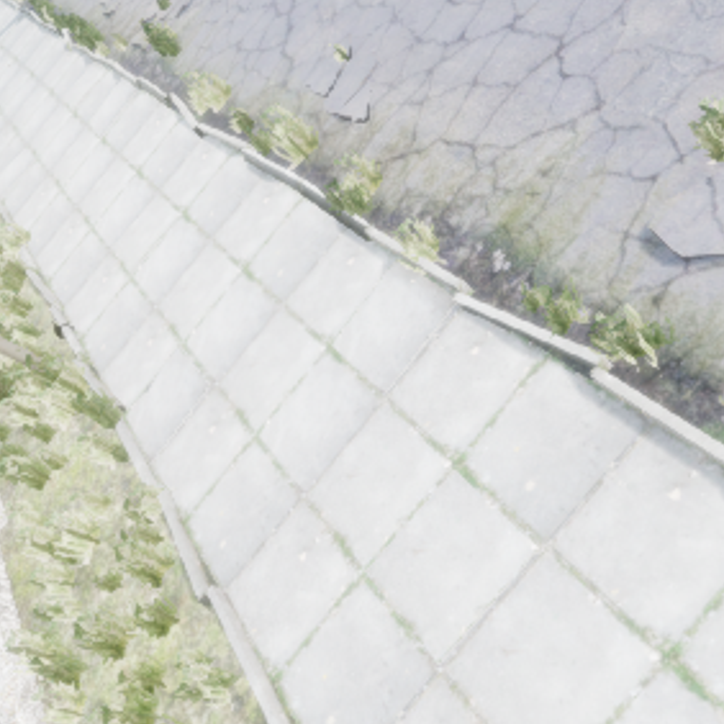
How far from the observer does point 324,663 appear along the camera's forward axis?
5.47m

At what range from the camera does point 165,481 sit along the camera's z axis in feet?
25.4

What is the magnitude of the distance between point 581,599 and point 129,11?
14.8 meters

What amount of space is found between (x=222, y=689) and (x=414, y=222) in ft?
13.6

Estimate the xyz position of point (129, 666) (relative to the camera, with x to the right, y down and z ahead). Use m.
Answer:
(-1.89, 2.52, 6.74)

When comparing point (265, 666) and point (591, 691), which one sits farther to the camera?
point (265, 666)

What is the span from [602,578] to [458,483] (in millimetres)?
1295

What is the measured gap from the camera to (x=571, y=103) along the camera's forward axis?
6784 millimetres

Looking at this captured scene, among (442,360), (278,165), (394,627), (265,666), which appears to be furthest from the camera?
(278,165)

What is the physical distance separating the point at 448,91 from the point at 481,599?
5081mm

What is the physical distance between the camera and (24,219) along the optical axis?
45.6 feet

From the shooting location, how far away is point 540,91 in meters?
7.13

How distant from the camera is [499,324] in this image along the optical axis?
598cm

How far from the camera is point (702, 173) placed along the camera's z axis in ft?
18.2

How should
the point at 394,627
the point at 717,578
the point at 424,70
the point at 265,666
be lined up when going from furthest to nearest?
the point at 424,70 > the point at 265,666 > the point at 394,627 > the point at 717,578

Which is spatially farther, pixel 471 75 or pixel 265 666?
pixel 471 75

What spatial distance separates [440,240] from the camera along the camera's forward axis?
274 inches

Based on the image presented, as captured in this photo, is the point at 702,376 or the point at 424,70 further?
the point at 424,70

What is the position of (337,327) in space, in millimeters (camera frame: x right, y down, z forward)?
(-188, -277, 7259)

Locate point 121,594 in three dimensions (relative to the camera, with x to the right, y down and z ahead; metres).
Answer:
(-2.09, 2.07, 7.29)

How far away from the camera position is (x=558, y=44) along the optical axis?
7.29 m

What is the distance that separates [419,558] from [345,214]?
11.9ft

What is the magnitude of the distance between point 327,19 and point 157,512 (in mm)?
6453
